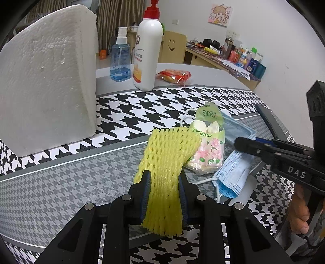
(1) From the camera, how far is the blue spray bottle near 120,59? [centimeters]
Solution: 21.0 cm
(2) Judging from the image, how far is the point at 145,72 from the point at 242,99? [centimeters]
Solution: 30.1 cm
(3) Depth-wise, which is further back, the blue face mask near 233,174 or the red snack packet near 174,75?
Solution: The red snack packet
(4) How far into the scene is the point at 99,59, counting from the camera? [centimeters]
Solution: 223.9 cm
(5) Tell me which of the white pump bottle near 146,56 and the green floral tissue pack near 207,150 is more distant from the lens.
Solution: The white pump bottle
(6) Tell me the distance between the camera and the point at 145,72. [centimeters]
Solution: 19.9 cm
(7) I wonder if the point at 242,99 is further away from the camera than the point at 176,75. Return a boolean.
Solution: True
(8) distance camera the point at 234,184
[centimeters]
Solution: 12.0 cm
